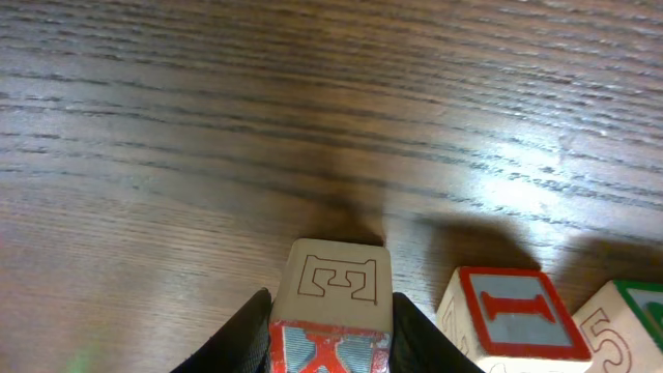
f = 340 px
the red-bordered block at x=505, y=300 depth (centimeters): 9.9
the red-bordered block at x=505, y=300 offset left or right (centimeters; positive means right): 5.2
